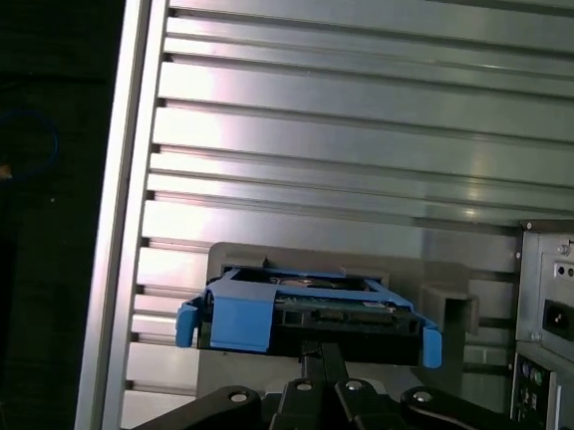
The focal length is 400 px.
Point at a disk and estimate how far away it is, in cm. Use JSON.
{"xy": [309, 318], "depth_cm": 17.8}
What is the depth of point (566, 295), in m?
0.291
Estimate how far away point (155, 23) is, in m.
0.335
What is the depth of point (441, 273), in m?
0.328
